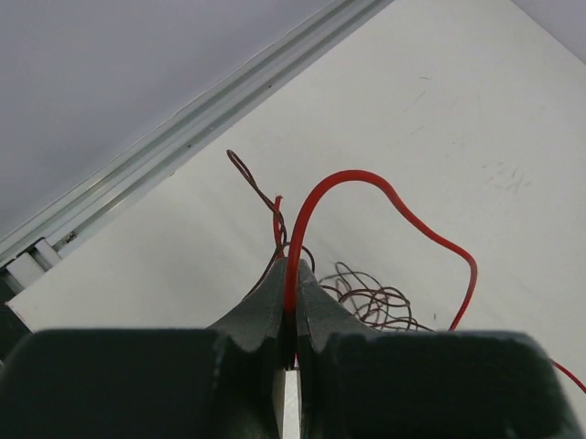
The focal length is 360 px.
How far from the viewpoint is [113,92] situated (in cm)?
32.9

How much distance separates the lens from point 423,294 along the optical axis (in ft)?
1.20

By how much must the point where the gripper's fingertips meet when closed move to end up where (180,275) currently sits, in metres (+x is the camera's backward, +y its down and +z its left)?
(-0.189, 0.030, 0.106)

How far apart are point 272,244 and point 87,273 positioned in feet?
0.57

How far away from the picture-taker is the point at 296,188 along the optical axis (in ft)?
1.24

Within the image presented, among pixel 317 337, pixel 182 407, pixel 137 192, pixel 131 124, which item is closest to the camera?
pixel 182 407

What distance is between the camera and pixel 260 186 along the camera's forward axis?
373mm

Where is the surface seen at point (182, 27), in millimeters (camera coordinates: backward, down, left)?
(-334, -185, 106)

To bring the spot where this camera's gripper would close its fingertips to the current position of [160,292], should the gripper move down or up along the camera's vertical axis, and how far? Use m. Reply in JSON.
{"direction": "down", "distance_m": 0.045}

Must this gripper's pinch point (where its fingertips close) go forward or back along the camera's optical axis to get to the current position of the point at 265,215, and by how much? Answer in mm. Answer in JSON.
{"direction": "forward", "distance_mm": 216}

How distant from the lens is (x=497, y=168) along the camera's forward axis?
1.384 ft

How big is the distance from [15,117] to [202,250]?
0.595 ft

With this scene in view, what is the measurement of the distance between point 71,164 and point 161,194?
0.10 meters

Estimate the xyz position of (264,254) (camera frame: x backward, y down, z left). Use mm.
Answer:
(-355, 29, 31)

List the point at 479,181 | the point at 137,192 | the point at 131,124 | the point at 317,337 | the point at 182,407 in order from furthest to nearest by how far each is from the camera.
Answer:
the point at 479,181, the point at 131,124, the point at 137,192, the point at 317,337, the point at 182,407

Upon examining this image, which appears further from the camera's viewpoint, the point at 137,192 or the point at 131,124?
the point at 131,124

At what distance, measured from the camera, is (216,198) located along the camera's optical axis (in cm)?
36.3

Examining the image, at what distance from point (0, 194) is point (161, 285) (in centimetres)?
16.5

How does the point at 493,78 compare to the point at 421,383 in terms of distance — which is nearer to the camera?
the point at 421,383

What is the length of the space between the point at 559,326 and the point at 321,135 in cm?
32.9

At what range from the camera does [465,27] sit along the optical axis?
475 mm

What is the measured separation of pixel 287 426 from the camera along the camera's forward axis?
0.32 metres

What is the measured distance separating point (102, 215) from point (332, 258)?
9.19 inches

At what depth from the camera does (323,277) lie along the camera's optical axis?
0.36 metres

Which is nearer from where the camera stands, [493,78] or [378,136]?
[378,136]

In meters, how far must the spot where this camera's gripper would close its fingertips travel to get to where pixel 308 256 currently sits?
0.21

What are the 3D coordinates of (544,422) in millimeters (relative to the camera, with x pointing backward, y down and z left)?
(-29, 16, -20)
